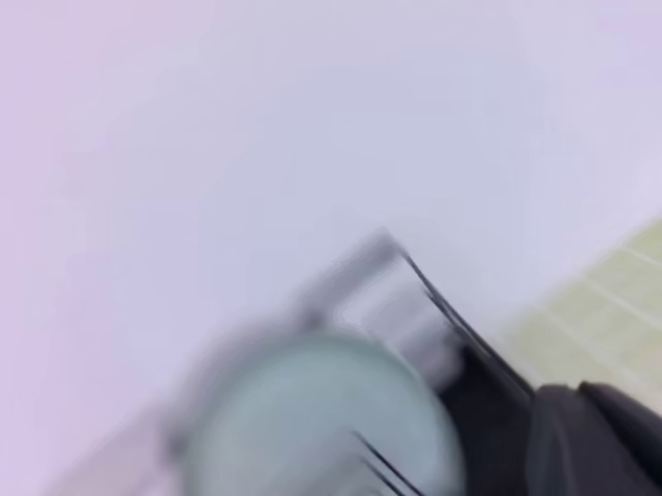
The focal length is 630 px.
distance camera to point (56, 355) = 569 mm.
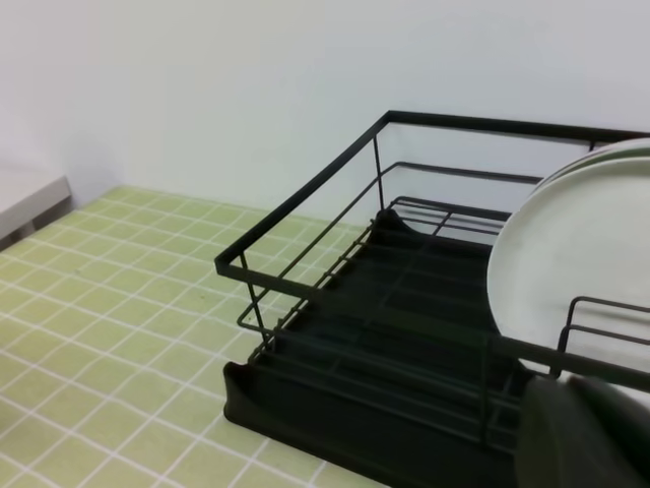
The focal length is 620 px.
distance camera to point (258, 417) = 469 mm.
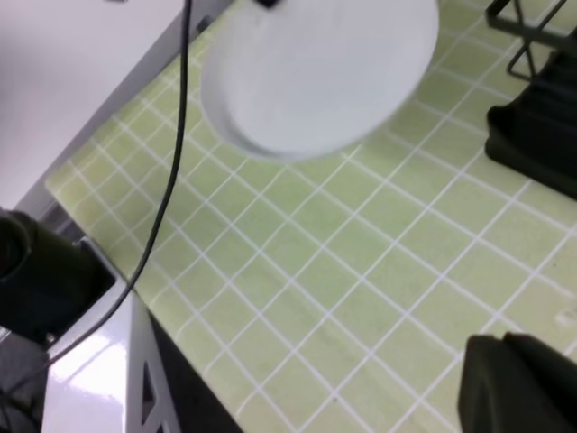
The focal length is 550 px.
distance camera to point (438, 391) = 394 mm.
